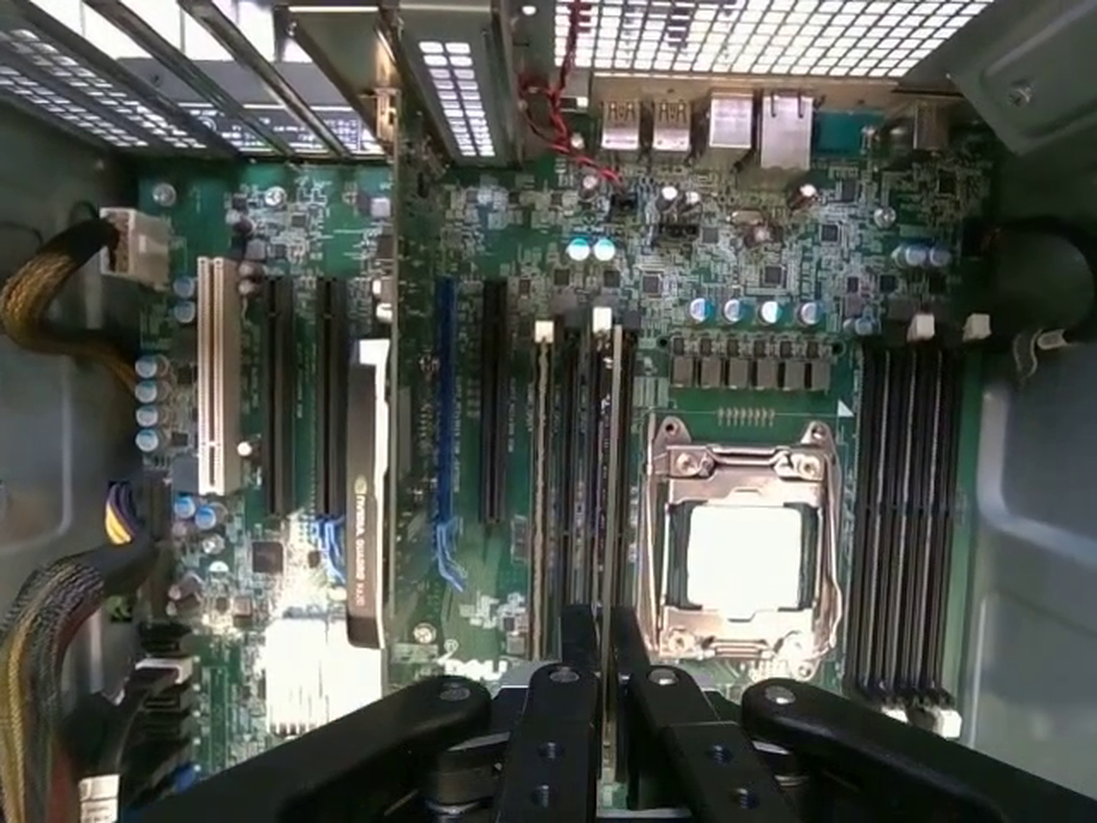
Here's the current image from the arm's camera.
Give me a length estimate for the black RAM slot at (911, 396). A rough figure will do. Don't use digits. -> Fourteen centimetres
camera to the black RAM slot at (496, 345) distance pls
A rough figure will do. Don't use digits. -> Twenty-five centimetres
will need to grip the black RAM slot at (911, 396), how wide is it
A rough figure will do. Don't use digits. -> Four centimetres
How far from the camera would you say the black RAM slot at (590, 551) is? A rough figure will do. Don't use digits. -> Twenty-six centimetres
